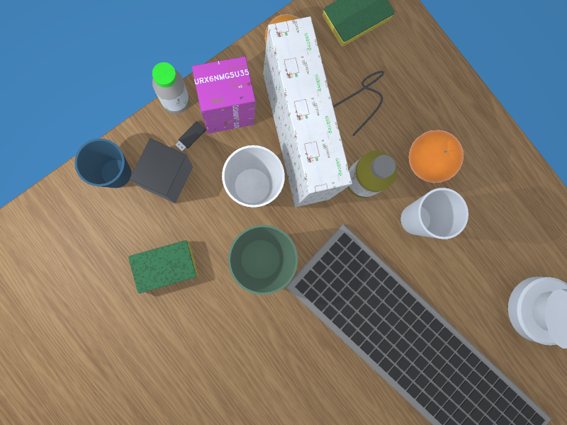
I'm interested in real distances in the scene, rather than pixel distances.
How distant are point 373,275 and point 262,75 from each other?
14.00 inches

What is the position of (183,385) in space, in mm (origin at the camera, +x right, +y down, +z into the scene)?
(-147, 255, 765)

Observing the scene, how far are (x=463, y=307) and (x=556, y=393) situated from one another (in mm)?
197

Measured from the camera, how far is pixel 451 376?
30.78 inches

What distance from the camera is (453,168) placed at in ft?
2.490

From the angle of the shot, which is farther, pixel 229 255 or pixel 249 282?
pixel 249 282

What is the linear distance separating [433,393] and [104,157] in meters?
0.600

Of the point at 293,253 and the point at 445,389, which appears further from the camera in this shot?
the point at 445,389

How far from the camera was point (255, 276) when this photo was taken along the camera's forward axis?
2.566ft

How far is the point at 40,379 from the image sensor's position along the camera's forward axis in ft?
2.461

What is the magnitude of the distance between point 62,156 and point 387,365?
1.180 meters

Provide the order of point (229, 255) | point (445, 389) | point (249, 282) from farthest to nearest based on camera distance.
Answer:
point (445, 389)
point (249, 282)
point (229, 255)

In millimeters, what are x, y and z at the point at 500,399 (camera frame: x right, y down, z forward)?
(326, 282, 781)

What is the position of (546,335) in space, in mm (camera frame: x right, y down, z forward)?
(393, 184, 777)

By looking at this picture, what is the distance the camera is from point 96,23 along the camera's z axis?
157.8 cm

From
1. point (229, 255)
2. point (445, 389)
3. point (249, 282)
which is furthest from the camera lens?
point (445, 389)

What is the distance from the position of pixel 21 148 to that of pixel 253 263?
1.074m

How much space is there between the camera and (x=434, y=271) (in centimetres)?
80.8

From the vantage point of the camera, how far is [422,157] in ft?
2.487

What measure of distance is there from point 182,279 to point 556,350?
1.928 ft

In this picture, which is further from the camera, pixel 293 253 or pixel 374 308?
pixel 374 308

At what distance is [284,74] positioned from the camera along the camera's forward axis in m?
0.637

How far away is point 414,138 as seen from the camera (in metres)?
0.824
